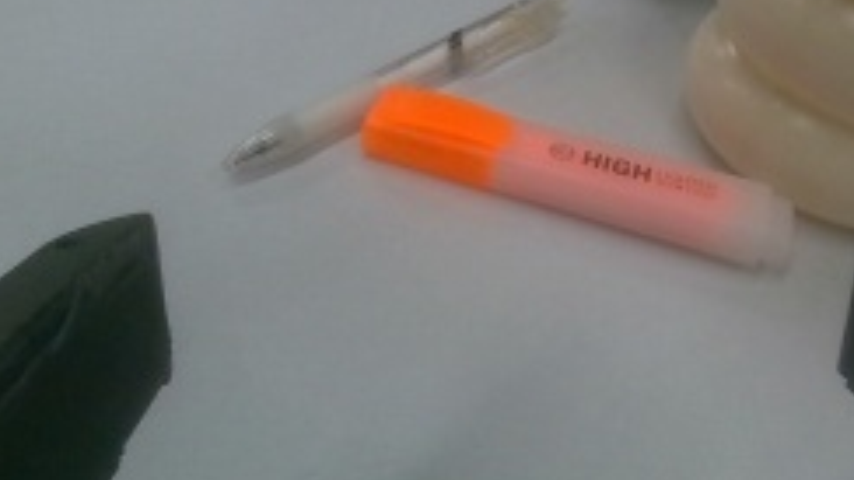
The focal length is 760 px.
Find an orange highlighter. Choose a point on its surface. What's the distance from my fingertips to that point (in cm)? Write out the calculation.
Where the fingertips would meet: at (495, 247), depth ≈ 11.4 cm
Orange highlighter: at (712, 211), depth ≈ 20.1 cm
Forward = object depth - fingertip depth = 20.1 - 11.4 = 8.7 cm
Right of the fingertips ≈ 6.5 cm
Down from the fingertips ≈ -0.3 cm
Distance = √(forward² + right² + down²) = √(8.7² + 6.5² + (-0.3)²) = 10.9 cm
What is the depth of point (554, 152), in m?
0.213
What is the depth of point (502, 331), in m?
0.187
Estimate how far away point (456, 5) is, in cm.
29.1
